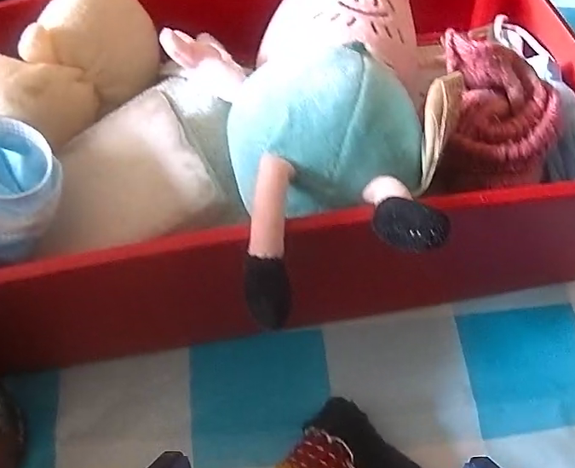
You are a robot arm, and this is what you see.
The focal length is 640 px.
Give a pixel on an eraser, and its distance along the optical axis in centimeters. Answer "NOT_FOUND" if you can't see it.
NOT_FOUND
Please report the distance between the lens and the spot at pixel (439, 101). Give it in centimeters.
Roughly 20.6cm
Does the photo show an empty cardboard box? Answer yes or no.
No
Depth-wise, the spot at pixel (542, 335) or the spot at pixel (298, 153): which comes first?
The spot at pixel (298, 153)
